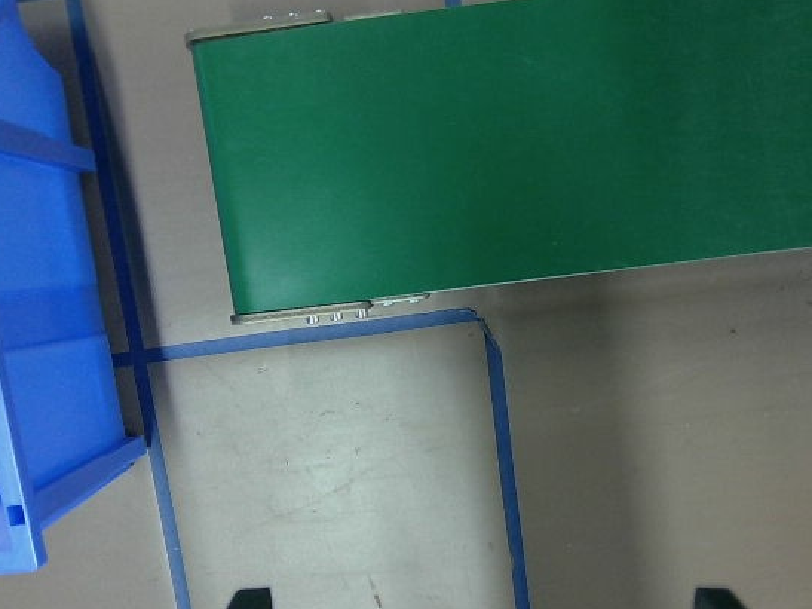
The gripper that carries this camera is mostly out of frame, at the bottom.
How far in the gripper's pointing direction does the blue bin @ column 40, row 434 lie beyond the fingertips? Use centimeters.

21.0 cm.

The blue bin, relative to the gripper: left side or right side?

Left.

